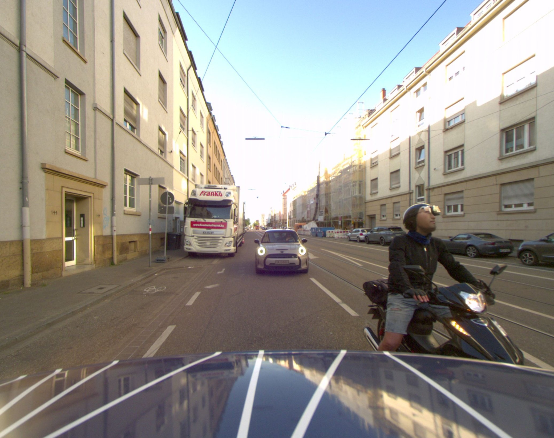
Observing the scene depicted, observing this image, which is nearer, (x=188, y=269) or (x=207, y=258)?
(x=188, y=269)

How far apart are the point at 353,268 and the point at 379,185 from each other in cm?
2200

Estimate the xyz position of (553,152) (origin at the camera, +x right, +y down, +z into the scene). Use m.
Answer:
(13.42, -3.23, 12.92)

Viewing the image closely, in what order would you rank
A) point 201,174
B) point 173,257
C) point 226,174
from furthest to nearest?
point 226,174 > point 201,174 > point 173,257

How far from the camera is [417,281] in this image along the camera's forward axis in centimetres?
215

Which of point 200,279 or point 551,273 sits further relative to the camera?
point 551,273

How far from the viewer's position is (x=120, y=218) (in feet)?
30.7

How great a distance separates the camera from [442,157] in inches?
781

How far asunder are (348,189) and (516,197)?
1891 centimetres

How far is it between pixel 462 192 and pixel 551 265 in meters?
9.74

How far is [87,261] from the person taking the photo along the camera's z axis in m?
7.39

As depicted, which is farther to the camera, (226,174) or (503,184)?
(226,174)

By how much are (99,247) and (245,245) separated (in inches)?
554

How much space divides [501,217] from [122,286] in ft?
64.3

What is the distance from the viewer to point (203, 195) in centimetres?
1152

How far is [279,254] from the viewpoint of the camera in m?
7.34

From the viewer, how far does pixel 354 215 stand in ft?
104

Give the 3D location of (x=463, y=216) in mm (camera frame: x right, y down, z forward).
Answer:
(12844, -127, 17697)

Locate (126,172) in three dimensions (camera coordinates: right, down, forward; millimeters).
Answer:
(-6364, -1953, 9888)

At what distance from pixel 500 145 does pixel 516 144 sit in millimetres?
741

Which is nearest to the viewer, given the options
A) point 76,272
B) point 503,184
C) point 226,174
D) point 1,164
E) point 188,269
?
point 1,164

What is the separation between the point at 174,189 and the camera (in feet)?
53.5

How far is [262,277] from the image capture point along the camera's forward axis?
777 centimetres
